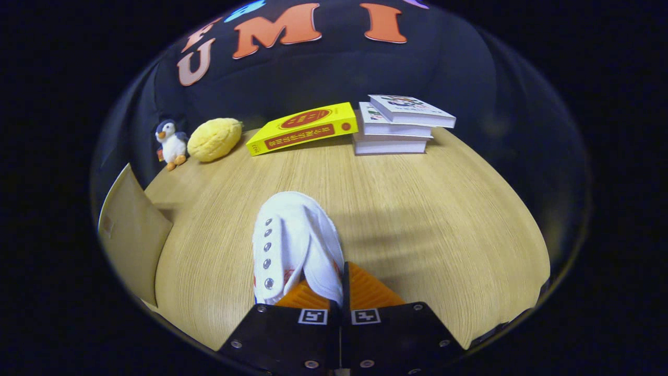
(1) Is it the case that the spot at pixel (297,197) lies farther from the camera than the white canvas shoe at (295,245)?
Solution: Yes.
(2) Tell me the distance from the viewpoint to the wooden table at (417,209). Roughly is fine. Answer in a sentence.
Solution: The depth is 234 millimetres.
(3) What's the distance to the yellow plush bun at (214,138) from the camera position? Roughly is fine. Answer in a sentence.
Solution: The depth is 350 millimetres.
